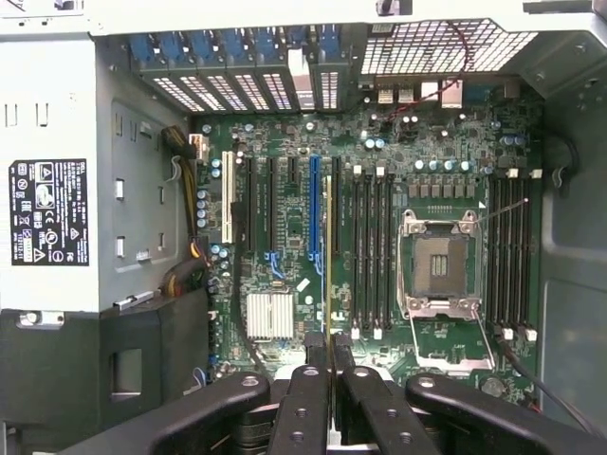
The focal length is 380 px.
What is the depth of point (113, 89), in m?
0.237
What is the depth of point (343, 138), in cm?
35.2
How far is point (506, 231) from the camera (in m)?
0.339
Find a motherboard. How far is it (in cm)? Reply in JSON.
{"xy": [391, 234], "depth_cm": 35.0}
